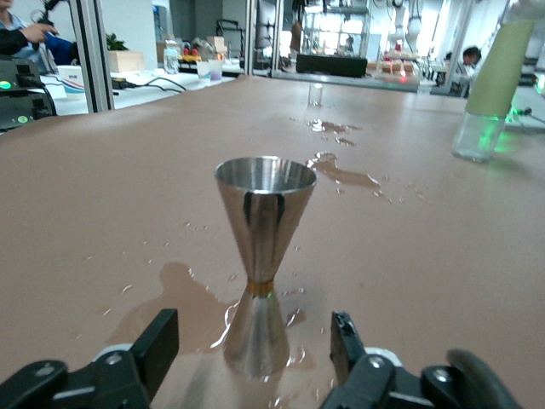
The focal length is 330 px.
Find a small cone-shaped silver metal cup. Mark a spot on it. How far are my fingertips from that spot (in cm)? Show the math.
Where the fingertips would meet: at (254, 333), depth ≈ 16.4 cm
Small cone-shaped silver metal cup: at (249, 179), depth ≈ 17.2 cm
Ahead = object depth - fingertip depth = 17.2 - 16.4 = 0.8 cm
Right of the fingertips ≈ -0.3 cm
Down from the fingertips ≈ -7.7 cm
Straight-line distance = √(ahead² + right² + down²) = √(0.8² + (-0.3)² + (-7.7)²) = 7.7 cm
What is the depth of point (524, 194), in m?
0.484
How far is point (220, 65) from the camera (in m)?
1.649
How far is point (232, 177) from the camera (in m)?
0.166
